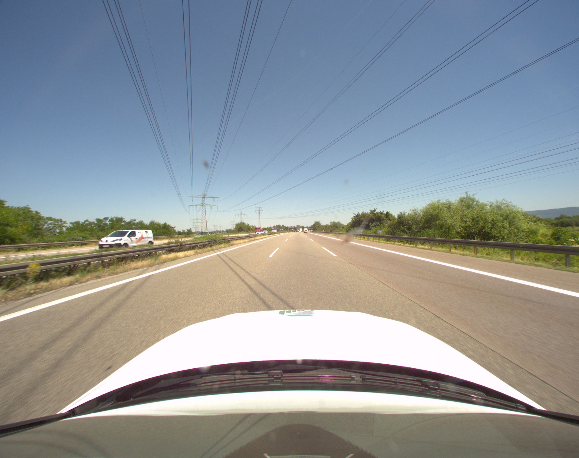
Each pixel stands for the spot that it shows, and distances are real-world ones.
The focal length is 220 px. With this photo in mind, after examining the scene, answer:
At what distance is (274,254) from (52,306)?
983 cm

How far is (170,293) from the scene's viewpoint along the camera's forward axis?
5386mm

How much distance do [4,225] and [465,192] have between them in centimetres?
4800

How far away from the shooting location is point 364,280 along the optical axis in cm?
633

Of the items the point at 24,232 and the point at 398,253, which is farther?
the point at 24,232

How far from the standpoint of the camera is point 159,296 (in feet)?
16.9

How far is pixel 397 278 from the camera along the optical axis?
6.65 metres

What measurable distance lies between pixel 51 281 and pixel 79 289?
1.77m

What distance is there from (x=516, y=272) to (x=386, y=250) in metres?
8.12

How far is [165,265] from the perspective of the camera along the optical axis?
9968mm

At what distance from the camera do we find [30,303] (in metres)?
4.92

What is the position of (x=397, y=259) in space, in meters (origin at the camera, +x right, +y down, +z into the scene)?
(5.08, 1.53, 10.55)

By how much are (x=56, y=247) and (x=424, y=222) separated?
4297 cm

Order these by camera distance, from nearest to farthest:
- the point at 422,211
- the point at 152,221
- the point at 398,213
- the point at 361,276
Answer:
1. the point at 361,276
2. the point at 422,211
3. the point at 398,213
4. the point at 152,221

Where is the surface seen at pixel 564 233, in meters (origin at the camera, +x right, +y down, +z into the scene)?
(22.13, 0.44, 17.71)

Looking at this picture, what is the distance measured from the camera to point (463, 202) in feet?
81.2

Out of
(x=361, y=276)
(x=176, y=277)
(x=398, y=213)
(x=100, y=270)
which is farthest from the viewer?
(x=398, y=213)

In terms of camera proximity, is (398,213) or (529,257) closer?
(529,257)

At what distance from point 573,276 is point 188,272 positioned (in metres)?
12.4

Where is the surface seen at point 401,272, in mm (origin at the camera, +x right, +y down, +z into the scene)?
(3663, 1511, 7337)

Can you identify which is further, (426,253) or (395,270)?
(426,253)

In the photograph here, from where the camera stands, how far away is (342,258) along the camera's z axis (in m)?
11.5

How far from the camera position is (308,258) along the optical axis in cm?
1143
